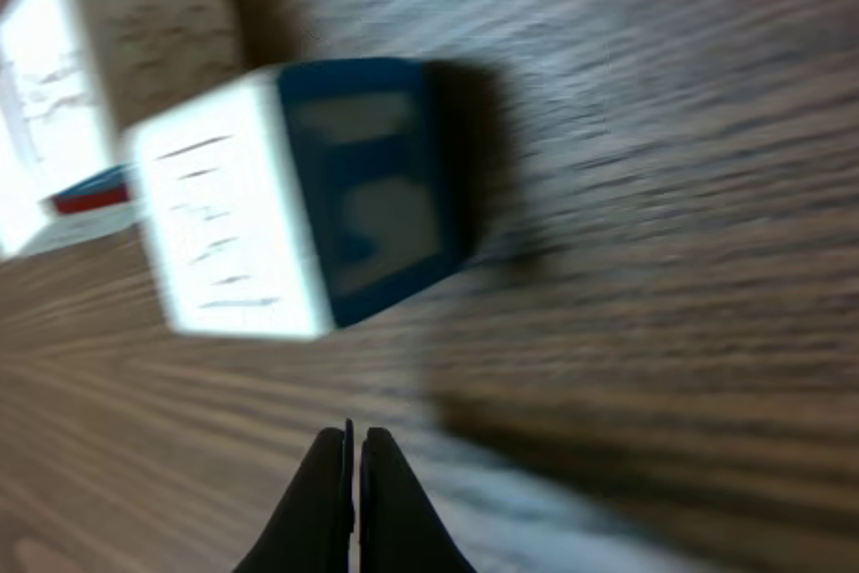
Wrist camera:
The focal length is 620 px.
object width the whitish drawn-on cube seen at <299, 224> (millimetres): 29
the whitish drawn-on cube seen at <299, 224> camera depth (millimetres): 67
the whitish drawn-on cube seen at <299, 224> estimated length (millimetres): 42
